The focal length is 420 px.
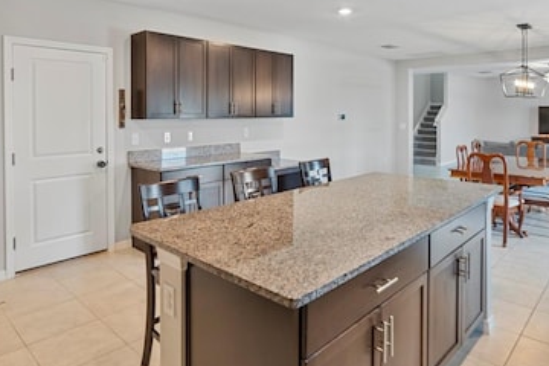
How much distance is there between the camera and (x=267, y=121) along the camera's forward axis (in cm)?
564

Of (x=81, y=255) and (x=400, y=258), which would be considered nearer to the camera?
(x=400, y=258)

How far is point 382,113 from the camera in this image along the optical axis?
7.91 meters

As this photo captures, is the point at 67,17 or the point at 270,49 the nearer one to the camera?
the point at 67,17

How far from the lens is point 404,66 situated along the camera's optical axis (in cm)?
794

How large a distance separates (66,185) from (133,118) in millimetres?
887

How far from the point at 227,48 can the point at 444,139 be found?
25.1 feet

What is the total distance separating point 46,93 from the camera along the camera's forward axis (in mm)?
3681

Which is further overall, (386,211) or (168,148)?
(168,148)

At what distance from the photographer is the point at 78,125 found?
12.8ft

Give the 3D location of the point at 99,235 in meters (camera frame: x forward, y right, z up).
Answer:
(4.22, -1.71, -0.49)

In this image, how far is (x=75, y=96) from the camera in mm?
3841

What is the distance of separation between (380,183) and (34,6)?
326 centimetres

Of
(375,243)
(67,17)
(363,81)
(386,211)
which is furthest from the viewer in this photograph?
(363,81)

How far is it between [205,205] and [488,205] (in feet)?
8.66

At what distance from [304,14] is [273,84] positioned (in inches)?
40.5

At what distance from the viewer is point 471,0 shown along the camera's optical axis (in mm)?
3819

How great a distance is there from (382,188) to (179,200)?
1.33 metres

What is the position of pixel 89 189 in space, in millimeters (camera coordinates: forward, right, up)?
(4073, -1772, -45)

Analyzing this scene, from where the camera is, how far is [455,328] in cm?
226

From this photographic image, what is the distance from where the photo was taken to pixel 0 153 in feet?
11.6

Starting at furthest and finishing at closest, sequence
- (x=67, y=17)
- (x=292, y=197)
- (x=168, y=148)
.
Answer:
(x=168, y=148) > (x=67, y=17) > (x=292, y=197)

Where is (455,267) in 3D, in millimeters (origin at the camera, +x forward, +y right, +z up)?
(2181, 930, -424)
